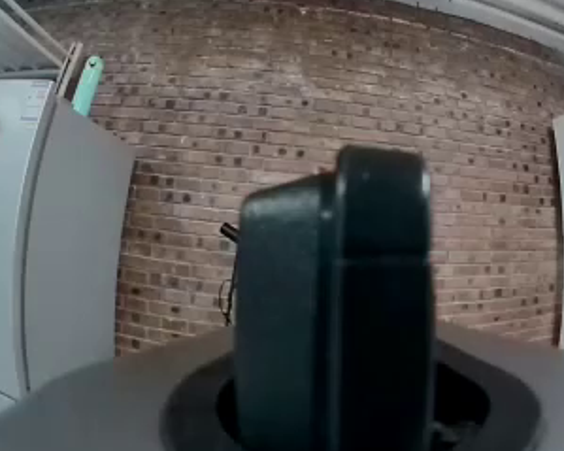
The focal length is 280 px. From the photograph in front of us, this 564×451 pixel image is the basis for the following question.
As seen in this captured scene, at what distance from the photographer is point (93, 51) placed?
4.081ft

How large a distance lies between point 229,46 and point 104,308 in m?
1.252

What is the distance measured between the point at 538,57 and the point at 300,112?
164.6 centimetres

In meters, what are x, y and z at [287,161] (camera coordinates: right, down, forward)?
(0.020, -0.270, 1.198)

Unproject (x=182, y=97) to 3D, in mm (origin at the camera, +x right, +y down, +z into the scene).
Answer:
(-473, -564, 1218)

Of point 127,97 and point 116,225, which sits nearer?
point 116,225

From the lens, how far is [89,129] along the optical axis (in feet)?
2.747

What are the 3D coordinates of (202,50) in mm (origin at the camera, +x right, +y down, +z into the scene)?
(-412, -820, 1222)

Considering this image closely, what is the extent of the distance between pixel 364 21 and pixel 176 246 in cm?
141.7

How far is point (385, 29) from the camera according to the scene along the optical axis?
1197 mm

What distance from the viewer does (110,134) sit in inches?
37.69

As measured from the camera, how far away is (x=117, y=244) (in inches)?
44.53

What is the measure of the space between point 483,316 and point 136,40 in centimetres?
219.3

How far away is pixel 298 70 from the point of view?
3.950 ft

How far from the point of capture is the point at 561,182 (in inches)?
42.48

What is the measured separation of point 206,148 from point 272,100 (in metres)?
0.356

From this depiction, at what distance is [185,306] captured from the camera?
1.198 meters

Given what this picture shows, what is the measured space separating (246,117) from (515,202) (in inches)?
55.22

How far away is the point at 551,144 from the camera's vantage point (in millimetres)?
1153
